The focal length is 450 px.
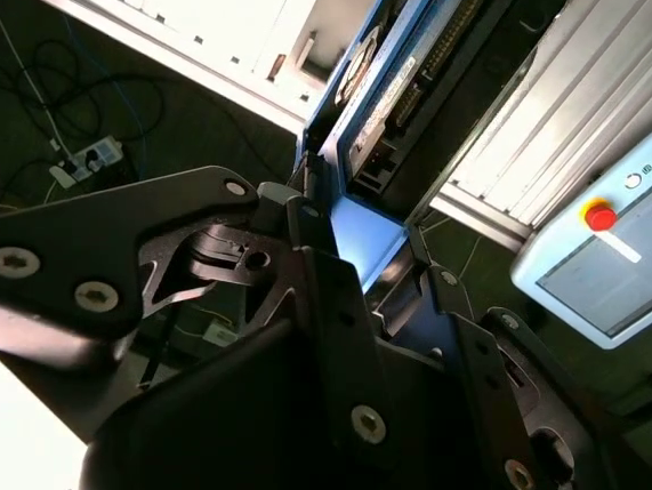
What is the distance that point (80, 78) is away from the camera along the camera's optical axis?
4.076 ft

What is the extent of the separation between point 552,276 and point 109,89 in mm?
1234

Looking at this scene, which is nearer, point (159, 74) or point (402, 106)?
point (402, 106)

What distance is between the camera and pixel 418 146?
0.410 feet

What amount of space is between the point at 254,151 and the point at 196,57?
36.19 inches

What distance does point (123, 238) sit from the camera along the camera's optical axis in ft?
0.255

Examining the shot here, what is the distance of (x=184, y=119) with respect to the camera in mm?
1307

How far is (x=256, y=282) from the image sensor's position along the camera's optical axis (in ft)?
0.365

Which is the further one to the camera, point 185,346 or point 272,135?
point 185,346

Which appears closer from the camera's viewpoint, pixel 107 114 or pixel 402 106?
pixel 402 106

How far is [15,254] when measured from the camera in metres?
0.065

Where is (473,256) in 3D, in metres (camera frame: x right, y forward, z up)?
(0.521, 1.599, -0.039)

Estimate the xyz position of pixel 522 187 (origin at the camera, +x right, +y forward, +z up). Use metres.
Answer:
(0.232, 0.529, 0.068)

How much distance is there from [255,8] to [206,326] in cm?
144.0

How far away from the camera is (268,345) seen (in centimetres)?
7.8

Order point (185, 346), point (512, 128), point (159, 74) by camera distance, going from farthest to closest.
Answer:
point (185, 346) → point (159, 74) → point (512, 128)

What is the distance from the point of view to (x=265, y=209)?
0.374 feet

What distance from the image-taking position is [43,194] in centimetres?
141.2

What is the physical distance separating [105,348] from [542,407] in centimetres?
9.4

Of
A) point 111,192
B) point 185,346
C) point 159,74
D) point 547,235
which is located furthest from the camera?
point 185,346

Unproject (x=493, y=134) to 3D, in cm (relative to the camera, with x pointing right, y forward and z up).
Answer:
(18.6, 49.5, 12.3)

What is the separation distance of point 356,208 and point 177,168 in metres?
1.359

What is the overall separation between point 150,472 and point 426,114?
10.4 cm
